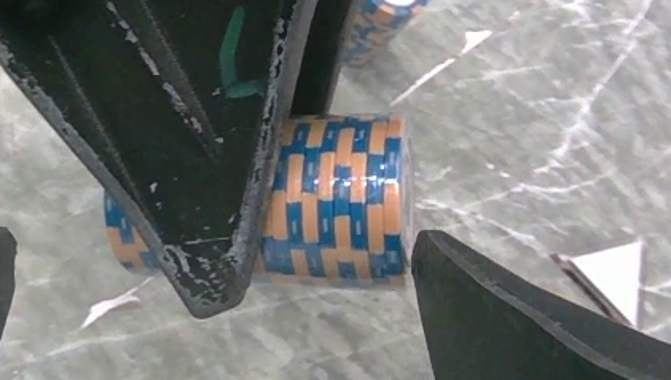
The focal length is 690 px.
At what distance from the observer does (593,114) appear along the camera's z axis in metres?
0.499

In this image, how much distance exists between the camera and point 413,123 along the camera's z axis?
447 millimetres

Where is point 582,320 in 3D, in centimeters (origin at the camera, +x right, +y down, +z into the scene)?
(3.3, 1.7, 10.0)

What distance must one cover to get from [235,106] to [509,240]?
1.126 feet

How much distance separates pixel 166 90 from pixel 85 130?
0.020 metres

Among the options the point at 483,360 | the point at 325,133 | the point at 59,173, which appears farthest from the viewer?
the point at 59,173

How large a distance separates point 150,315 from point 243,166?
24.9 cm

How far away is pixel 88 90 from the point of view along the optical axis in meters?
0.133

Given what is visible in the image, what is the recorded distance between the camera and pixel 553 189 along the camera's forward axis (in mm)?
469

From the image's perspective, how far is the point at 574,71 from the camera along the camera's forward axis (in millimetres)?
504

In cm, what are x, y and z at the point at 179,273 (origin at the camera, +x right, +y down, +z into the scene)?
(-3.3, 1.7, 14.3)

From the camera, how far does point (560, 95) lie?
0.493m

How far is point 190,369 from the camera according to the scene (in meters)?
0.359

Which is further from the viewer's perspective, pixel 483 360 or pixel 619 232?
pixel 619 232

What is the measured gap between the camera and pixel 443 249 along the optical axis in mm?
135

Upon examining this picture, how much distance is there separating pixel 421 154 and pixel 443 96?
1.79 inches

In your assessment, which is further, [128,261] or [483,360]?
[128,261]

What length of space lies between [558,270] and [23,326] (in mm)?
317

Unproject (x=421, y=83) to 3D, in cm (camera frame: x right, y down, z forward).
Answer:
(5.4, -6.9, 45.8)

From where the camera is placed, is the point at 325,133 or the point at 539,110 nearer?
the point at 325,133

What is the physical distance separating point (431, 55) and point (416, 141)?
6.4 centimetres

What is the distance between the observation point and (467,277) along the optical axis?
0.119 meters

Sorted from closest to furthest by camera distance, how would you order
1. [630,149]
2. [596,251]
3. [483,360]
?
[483,360] → [596,251] → [630,149]
